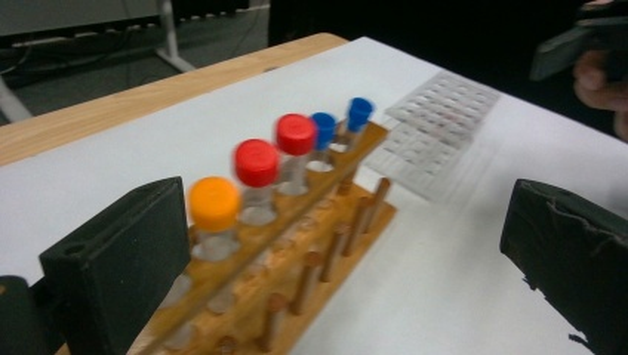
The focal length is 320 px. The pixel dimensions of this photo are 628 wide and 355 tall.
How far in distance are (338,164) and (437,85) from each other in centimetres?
22.9

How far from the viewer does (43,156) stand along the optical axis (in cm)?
29.7

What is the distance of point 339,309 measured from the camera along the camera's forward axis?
232 mm

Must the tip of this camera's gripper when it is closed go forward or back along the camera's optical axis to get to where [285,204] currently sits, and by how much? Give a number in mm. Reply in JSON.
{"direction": "forward", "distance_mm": 71}

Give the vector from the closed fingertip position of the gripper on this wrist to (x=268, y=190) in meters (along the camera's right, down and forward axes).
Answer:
(-0.031, -0.002, 0.037)

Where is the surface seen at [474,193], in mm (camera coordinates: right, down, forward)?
(176, 16, 352)

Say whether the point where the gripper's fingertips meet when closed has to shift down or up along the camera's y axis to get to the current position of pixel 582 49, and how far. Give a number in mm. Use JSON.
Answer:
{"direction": "up", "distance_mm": 103}

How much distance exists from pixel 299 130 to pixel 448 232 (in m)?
0.211

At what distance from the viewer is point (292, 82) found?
48.1 cm

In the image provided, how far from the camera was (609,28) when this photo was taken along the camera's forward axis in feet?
0.723

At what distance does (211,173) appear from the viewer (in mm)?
314

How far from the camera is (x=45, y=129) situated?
35.3 centimetres

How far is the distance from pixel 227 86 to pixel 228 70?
0.319 feet

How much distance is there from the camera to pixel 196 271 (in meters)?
0.146

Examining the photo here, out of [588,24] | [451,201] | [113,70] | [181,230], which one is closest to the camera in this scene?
[181,230]

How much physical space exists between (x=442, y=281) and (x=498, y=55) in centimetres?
85.1

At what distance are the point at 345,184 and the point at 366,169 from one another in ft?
0.240

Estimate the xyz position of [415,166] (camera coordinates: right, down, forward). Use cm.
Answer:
(11.5, -1.3, 36.7)

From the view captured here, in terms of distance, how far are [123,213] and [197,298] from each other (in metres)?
0.089

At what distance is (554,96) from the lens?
2.549ft

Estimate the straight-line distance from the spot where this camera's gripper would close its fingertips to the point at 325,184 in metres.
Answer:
0.089

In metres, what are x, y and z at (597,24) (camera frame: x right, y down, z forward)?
(0.198, -0.108, 0.224)

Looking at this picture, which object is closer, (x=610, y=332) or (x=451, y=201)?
(x=610, y=332)

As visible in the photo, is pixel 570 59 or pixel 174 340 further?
pixel 570 59

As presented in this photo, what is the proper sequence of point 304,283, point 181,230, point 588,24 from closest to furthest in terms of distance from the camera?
1. point 181,230
2. point 304,283
3. point 588,24

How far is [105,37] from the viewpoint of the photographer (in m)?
1.867
